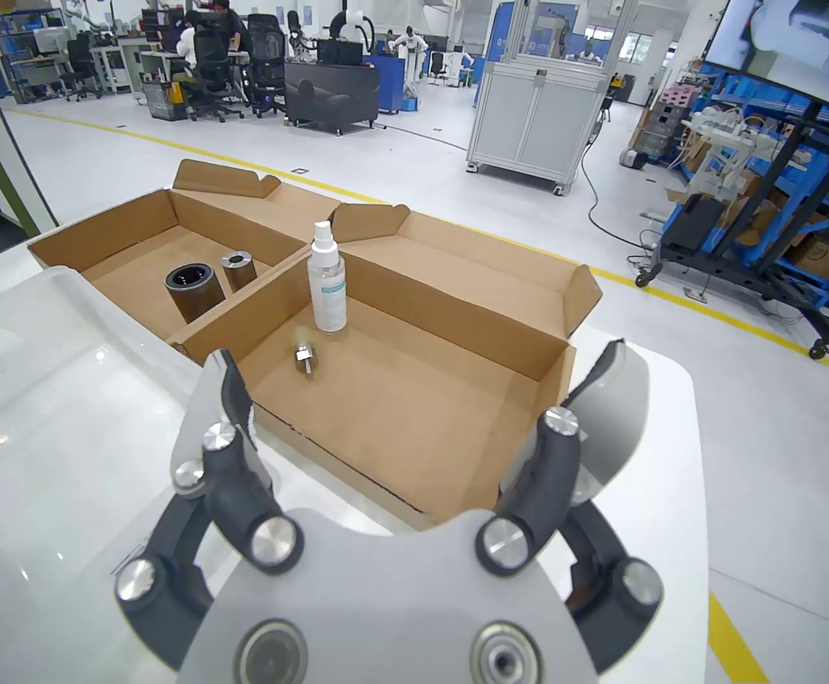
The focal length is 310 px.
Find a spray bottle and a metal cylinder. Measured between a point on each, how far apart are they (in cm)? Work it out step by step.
Spray bottle: pixel (326, 267), depth ≈ 32.3 cm
Metal cylinder: pixel (194, 288), depth ≈ 33.1 cm
Offset across the image ≈ 14.6 cm
Depth offset = 33.1 - 32.3 = 0.8 cm
Total distance = sqrt(offset across the image^2 + depth offset^2) = sqrt(14.6^2 + 0.8^2) = 14.6 cm
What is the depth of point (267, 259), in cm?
47.1
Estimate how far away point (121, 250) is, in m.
0.479
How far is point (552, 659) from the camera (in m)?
0.042
